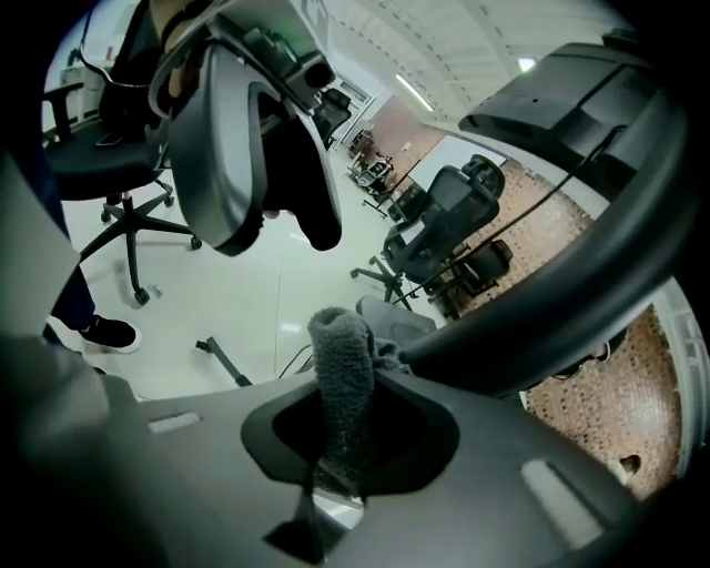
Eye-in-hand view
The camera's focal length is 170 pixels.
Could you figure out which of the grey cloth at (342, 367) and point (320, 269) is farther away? point (320, 269)
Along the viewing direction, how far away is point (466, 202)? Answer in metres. 0.722
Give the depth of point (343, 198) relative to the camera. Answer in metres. 2.375
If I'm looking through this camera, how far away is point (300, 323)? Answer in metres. 0.828
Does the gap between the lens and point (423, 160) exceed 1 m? yes
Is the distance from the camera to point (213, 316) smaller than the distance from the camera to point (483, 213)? yes
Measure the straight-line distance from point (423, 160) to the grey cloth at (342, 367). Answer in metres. 2.993
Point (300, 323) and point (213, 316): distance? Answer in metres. 0.406
